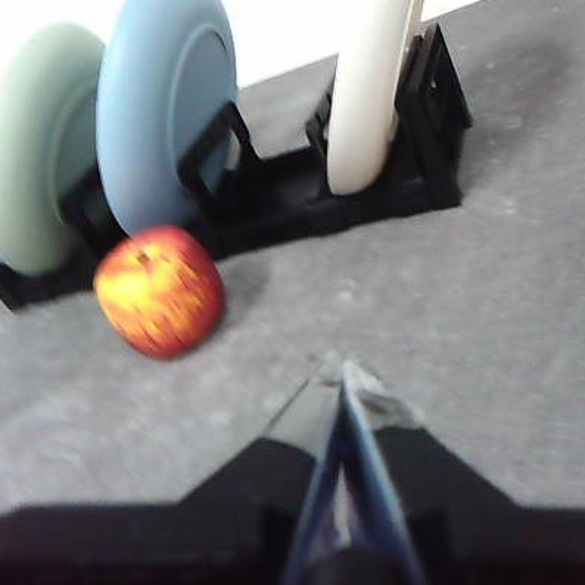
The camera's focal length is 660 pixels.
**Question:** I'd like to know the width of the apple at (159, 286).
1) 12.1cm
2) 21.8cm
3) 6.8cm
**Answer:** 3

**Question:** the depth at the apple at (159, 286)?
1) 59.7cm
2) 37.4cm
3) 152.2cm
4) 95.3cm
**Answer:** 2

